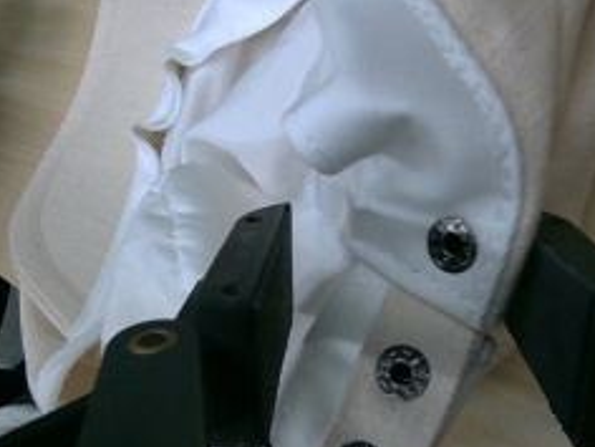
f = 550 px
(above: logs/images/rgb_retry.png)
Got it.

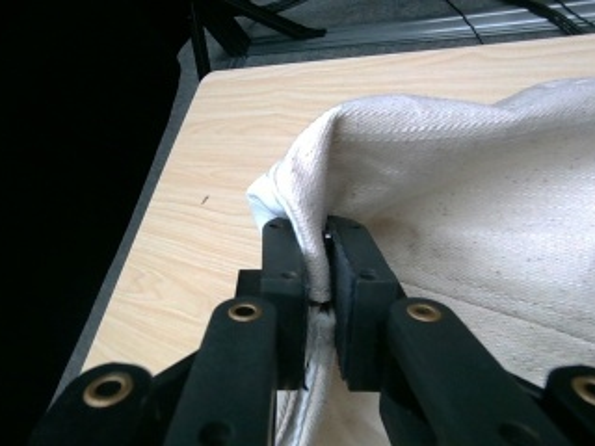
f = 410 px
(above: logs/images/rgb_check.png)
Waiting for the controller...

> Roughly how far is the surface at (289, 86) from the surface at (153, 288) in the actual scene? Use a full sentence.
Going straight from the surface at (289, 86) to the surface at (153, 288) covers 330mm.
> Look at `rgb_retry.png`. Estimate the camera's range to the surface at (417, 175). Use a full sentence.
From the look of it, the surface at (417, 175) is 84mm from the camera.
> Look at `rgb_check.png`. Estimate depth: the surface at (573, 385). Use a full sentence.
The photo places the surface at (573, 385) at a depth of 58mm.
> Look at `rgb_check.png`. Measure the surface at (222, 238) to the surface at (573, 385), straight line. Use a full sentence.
The direct distance between the surface at (222, 238) and the surface at (573, 385) works out to 472mm.
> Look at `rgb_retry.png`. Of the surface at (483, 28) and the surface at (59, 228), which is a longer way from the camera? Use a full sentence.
Seen from the camera, of the surface at (483, 28) and the surface at (59, 228) the further one is the surface at (59, 228).
